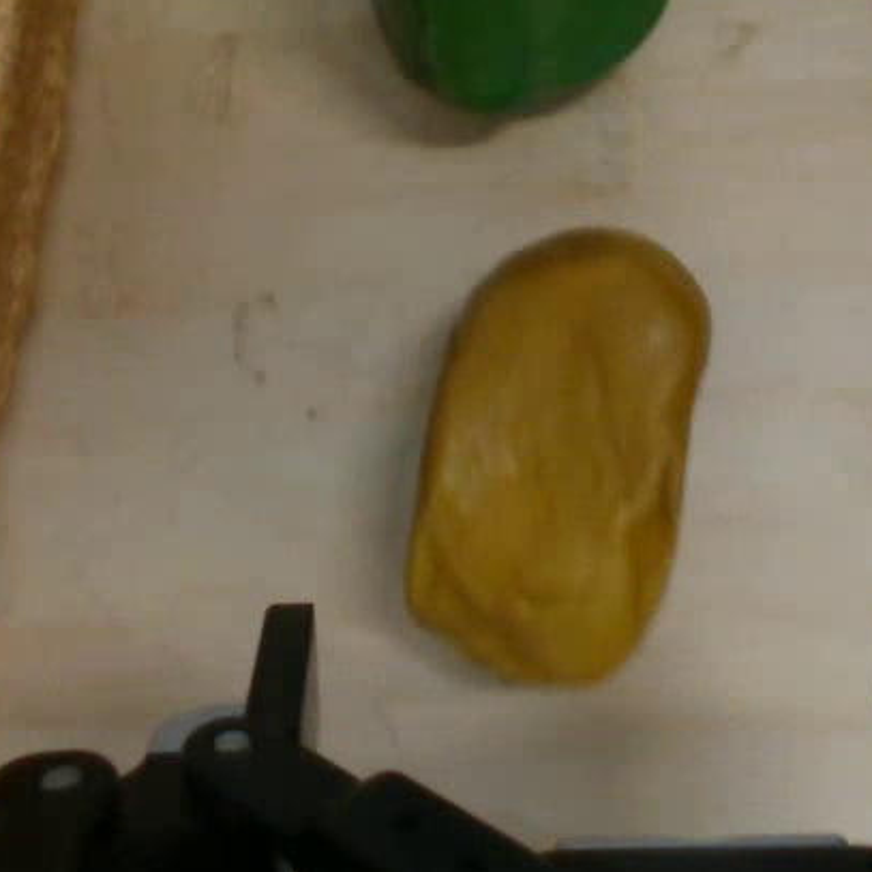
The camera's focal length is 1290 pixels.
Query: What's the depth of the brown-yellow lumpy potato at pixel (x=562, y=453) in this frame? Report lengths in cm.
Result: About 26.0 cm.
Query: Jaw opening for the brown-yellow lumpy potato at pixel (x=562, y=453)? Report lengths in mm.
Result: About 52 mm.
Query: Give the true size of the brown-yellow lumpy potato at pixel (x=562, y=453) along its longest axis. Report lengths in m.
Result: About 0.096 m.
